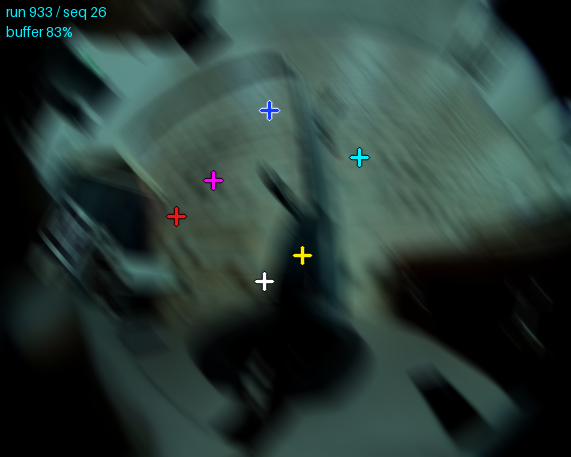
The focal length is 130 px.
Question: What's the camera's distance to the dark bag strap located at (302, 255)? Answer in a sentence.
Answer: Its depth is about 4.0 in.

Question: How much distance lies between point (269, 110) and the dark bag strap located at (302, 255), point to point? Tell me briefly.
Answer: approx 24.5 in

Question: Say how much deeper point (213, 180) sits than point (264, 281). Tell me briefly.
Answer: by 3.4 in

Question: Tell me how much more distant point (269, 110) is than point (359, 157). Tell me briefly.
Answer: Roughly 3.6 in farther from the camera.

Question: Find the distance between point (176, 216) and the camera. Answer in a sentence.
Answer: I'd say 17.2 in.

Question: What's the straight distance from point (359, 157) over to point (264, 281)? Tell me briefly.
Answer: About 18.2 in.

